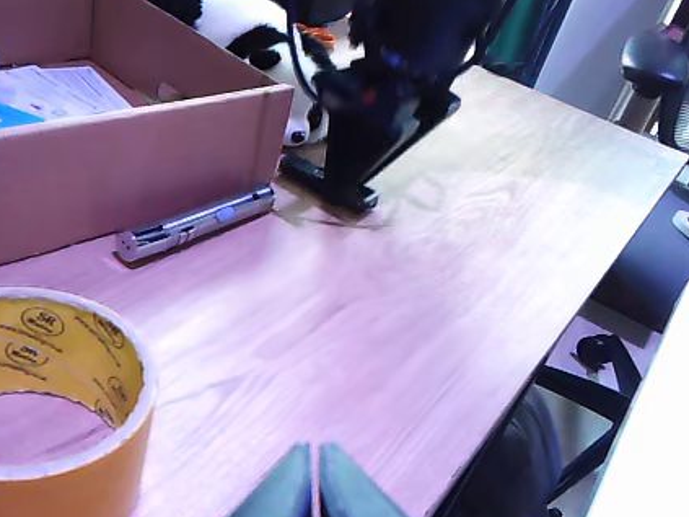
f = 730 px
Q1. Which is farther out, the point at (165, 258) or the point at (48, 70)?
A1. The point at (48, 70)

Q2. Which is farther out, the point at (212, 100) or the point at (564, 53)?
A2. The point at (564, 53)

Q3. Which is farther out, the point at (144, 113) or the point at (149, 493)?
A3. The point at (144, 113)

